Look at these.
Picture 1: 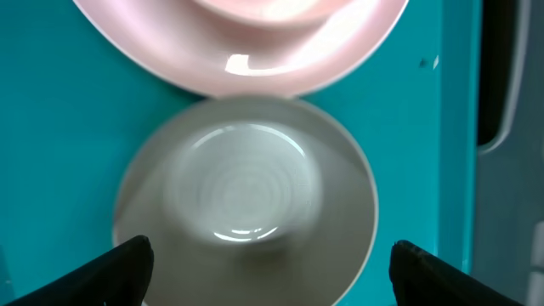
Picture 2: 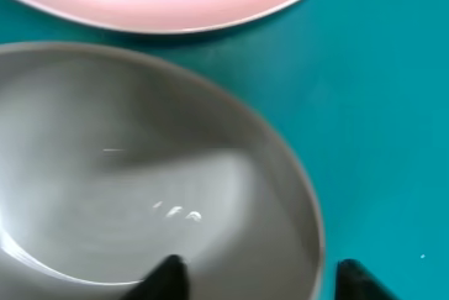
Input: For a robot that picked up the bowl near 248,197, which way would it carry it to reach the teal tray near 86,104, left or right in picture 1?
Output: left
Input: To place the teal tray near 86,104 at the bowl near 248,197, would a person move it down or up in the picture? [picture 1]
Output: down
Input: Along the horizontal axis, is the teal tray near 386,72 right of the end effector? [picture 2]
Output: yes
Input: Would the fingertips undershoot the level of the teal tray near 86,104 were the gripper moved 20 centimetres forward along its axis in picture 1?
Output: no
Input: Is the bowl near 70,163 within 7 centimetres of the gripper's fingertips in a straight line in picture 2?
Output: no
